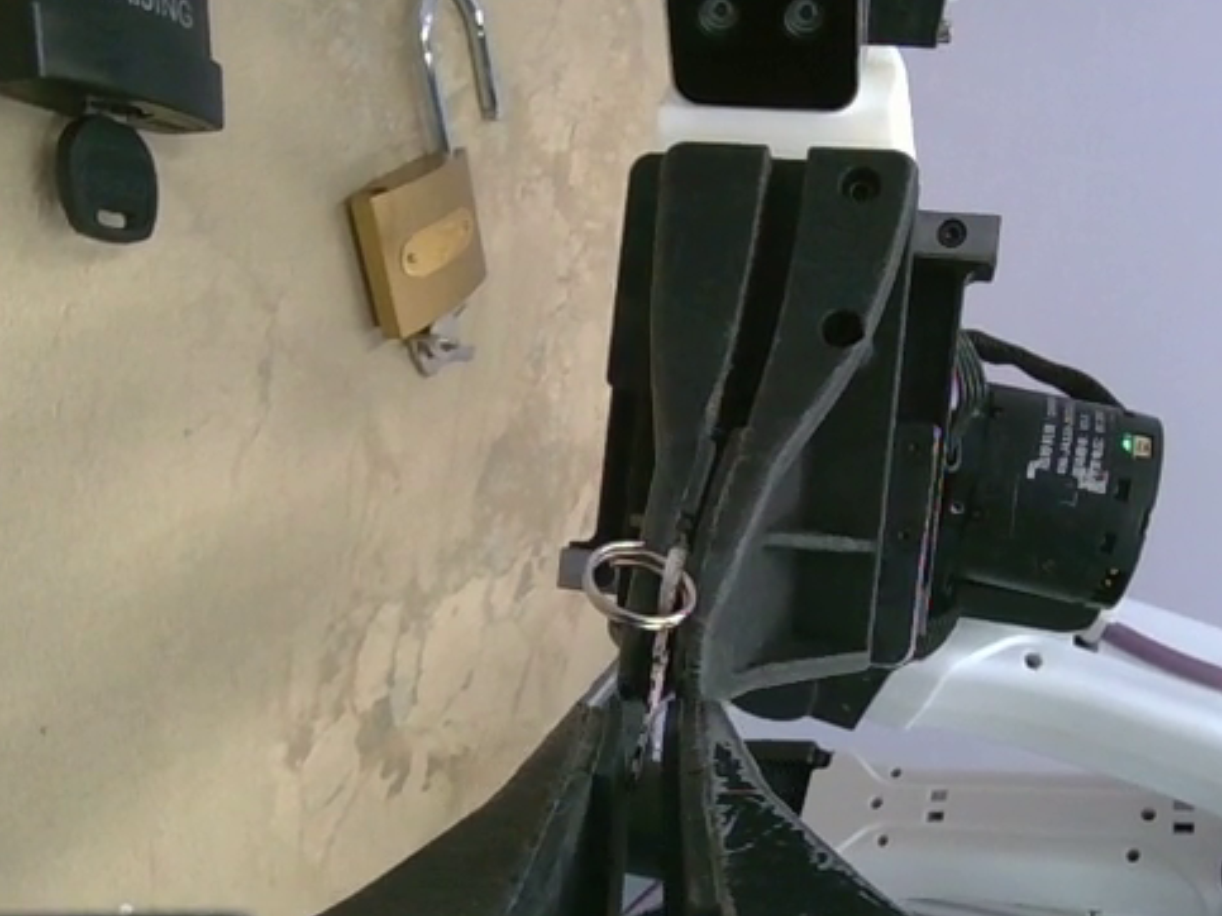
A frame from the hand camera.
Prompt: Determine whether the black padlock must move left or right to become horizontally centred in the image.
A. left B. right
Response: B

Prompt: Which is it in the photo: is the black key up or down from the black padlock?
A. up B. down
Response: B

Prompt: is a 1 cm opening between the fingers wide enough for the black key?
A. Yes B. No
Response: B

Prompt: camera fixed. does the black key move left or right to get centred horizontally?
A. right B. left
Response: A

